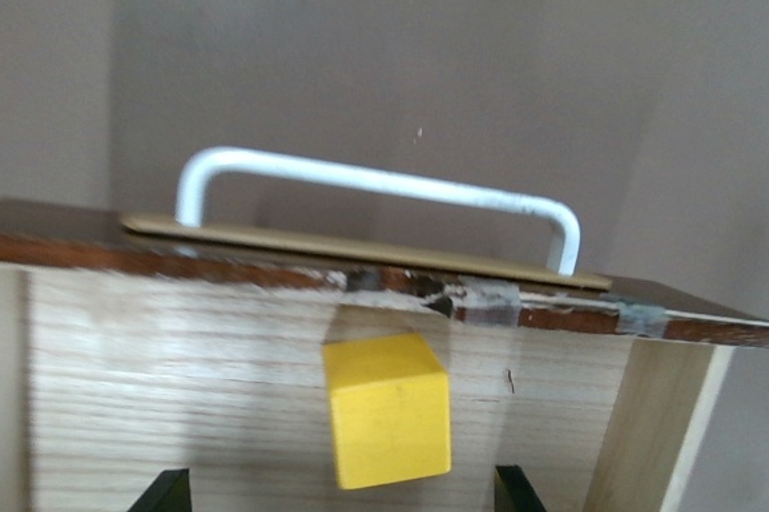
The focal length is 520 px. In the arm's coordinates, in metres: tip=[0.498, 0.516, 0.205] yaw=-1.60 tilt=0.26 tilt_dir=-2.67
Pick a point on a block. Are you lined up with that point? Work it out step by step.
Block: at (389, 410)
Where the gripper would land: (337, 415)
Error right in the picture: about 0.020 m
Error up in the picture: about 0.001 m
Picture right, in the arm's axes = (cos(yaw), sin(yaw)) = (cos(-1.60), sin(-1.60)) = (-0.029, -1.000)
Picture up, in the arm's axes = (-sin(yaw), cos(yaw)) = (1.000, -0.029)
Move = error right * picture right + error up * picture up = 0.020 * (-0.029, -1.000) + 0.001 * (1.000, -0.029) = (0.000, -0.020) m
New position = tip + move = (0.498, 0.516) + (0.000, -0.020) = (0.498, 0.496) m
Distance to move = sqrt(0.000^2 + (-0.020)^2) = 0.02000 m
Lined up (within 0.02 m)? 0.02000 >= 0.02, so no
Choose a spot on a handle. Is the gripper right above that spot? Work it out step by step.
Handle: at (375, 186)
Where the gripper would land: (337, 415)
Error right in the picture: about 0.019 m
Error up in the picture: about 0.082 m
Picture right, in the arm's axes = (cos(yaw), sin(yaw)) = (cos(-1.60), sin(-1.60)) = (-0.029, -1.000)
Picture up, in the arm's axes = (-sin(yaw), cos(yaw)) = (1.000, -0.029)
Move = error right * picture right + error up * picture up = 0.019 * (-0.029, -1.000) + 0.082 * (1.000, -0.029) = (0.081, -0.021) m
New position = tip + move = (0.498, 0.516) + (0.081, -0.021) = (0.579, 0.495) m
Distance to move = sqrt(0.081^2 + (-0.021)^2) = 0.084 m
Lined up (within 0.02 m)? 0.084 >= 0.02, so no
